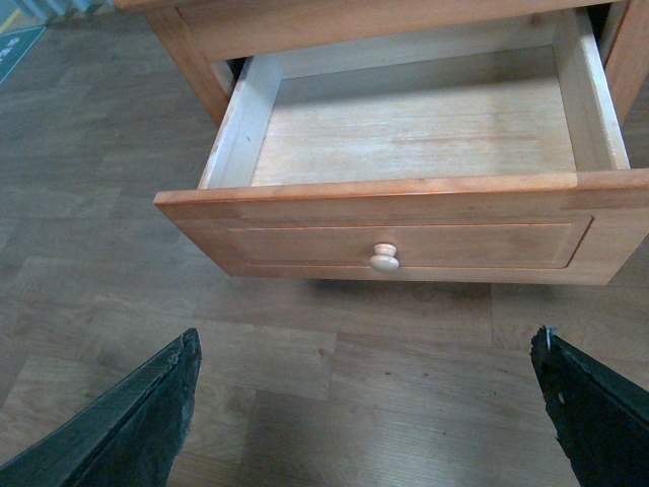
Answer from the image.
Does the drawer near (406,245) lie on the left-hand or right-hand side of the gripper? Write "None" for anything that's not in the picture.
That's right.
